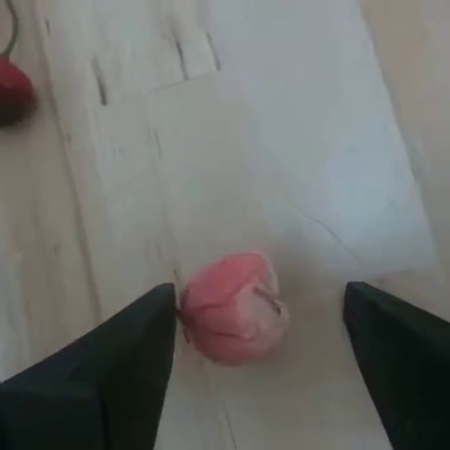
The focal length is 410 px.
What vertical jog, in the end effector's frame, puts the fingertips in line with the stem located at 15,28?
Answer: up by 0.071 meters
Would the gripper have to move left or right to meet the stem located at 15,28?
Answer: left
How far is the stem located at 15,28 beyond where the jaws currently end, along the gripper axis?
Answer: 0.053 meters
